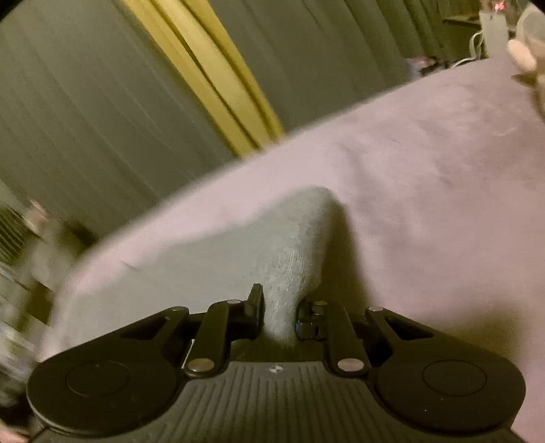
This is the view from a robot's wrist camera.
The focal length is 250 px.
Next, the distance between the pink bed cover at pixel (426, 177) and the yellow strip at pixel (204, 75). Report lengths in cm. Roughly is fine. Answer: The yellow strip at pixel (204, 75) lies at a distance from the pink bed cover at pixel (426, 177) of about 116 cm.
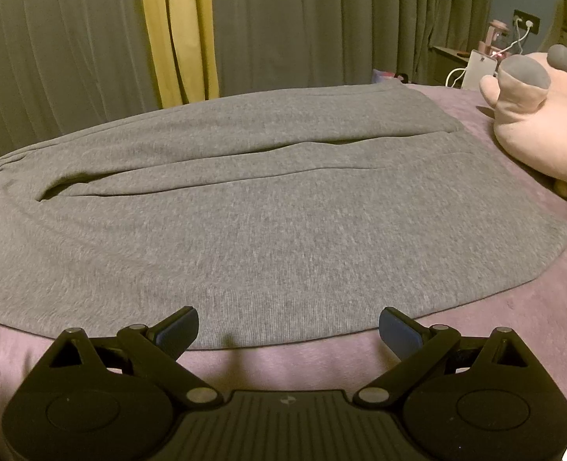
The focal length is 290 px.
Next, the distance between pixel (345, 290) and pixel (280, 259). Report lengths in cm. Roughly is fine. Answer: Pixel (280, 259) lies at a distance from pixel (345, 290) of about 5 cm.
